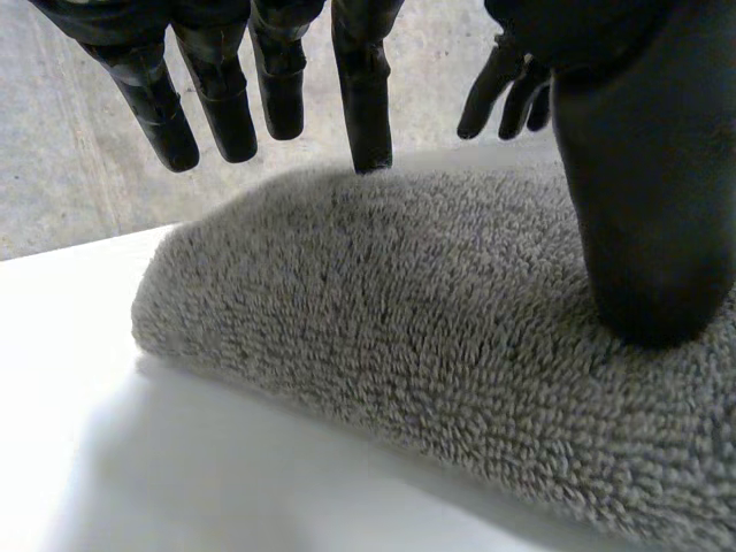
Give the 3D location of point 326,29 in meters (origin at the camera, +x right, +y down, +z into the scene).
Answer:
(-0.067, -0.392, 0.701)

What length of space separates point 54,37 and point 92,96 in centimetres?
6.5

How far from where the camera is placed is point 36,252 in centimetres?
52.3

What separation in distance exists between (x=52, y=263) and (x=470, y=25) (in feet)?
2.755

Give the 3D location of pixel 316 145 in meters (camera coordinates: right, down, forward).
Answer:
(-0.085, -0.217, 0.729)

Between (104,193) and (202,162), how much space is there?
13.2 cm

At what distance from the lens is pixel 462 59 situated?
89.7 cm

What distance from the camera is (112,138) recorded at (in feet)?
1.809

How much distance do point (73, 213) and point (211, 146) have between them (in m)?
0.193

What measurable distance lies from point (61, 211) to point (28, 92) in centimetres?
13.1

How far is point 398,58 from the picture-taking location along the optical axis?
80.1 centimetres

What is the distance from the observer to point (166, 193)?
60.1cm

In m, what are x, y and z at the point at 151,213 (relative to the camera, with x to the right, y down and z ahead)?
(-0.288, -0.088, 0.595)

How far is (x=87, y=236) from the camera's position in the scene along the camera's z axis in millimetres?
553

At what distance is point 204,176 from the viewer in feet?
2.061

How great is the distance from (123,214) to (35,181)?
9.7cm

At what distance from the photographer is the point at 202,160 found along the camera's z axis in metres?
0.622

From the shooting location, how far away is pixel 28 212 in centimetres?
51.3
